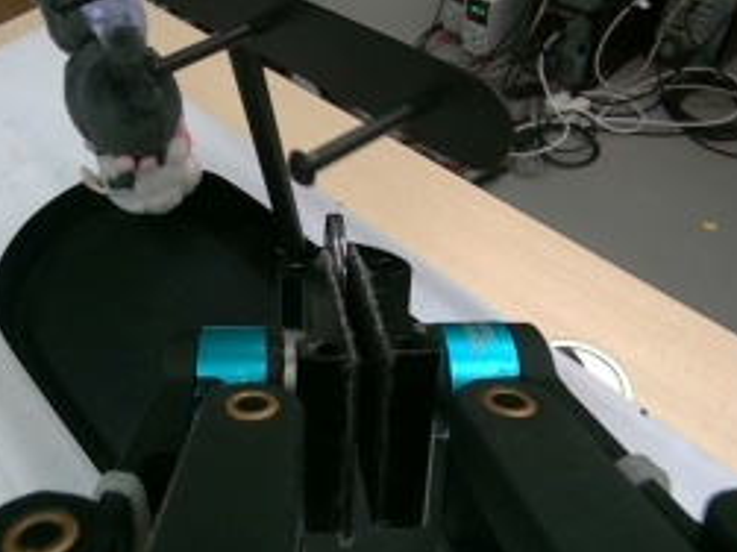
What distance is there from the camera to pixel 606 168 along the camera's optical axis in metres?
1.391

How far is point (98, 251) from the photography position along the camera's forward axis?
38.2 cm

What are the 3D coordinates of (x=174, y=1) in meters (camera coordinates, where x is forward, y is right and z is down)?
(0.227, -0.072, -0.102)

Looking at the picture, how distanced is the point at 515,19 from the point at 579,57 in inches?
9.27

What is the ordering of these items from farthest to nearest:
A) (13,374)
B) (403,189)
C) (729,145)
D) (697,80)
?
(697,80) → (729,145) → (403,189) → (13,374)

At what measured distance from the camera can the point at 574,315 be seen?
37.4 cm

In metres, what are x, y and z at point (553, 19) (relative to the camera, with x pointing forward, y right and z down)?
(1.501, 0.405, -0.575)

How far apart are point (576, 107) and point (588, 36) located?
152mm

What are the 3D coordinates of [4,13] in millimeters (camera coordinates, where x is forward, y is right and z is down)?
(1752, -1078, -784)

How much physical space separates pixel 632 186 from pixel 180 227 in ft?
3.813

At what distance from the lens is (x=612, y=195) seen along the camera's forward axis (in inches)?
52.91

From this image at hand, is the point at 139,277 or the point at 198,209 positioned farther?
the point at 198,209

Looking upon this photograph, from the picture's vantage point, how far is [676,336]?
1.195 feet

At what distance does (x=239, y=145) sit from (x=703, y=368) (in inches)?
12.27

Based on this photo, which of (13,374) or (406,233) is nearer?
(13,374)

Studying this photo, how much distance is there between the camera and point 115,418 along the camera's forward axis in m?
0.312

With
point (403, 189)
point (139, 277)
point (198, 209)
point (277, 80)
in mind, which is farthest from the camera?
point (277, 80)

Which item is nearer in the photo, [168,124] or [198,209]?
[168,124]

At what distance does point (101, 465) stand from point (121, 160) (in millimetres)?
154

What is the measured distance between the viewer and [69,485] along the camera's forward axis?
11.31 inches

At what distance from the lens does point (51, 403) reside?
303 mm

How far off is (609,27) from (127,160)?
1365 mm

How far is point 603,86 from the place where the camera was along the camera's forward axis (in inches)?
60.55
